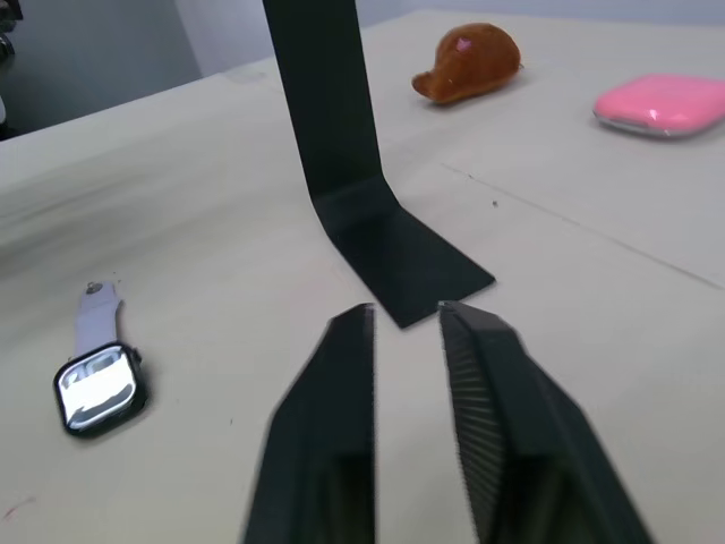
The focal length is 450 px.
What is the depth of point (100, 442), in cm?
20.5
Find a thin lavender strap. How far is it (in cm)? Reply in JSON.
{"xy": [94, 320], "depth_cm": 27.6}
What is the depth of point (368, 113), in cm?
28.5
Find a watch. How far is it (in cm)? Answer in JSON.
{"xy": [99, 388], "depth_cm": 21.6}
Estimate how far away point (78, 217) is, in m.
0.407
